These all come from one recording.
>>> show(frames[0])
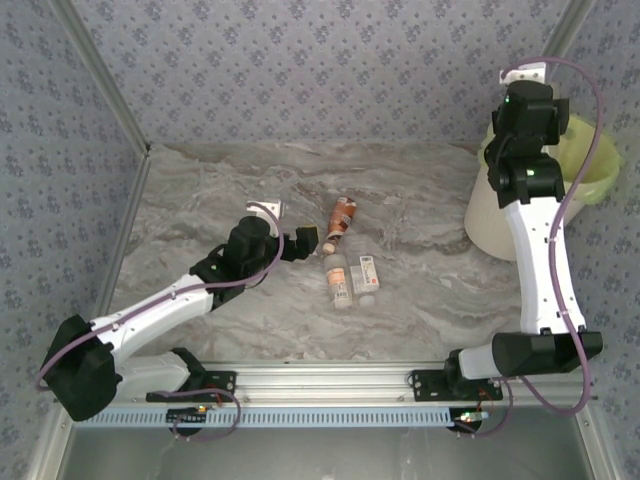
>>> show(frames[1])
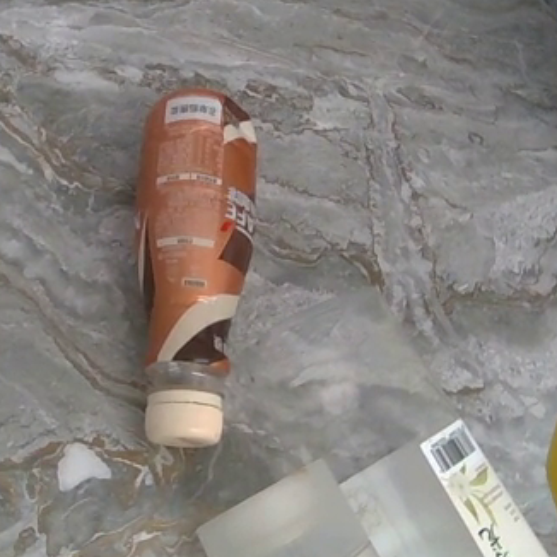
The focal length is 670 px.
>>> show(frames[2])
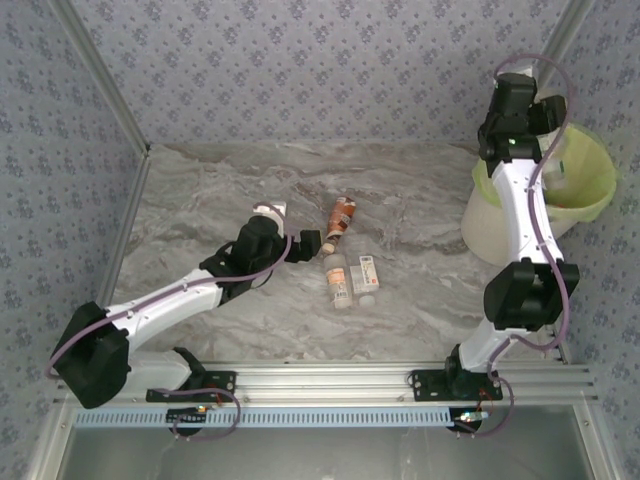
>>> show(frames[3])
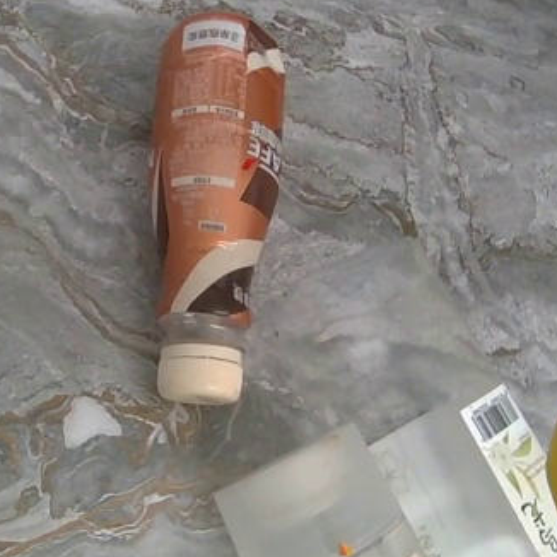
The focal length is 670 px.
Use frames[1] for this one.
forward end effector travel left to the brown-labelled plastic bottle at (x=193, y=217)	19.6 cm
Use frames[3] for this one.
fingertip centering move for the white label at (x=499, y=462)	right 10.6 cm; down 12.3 cm
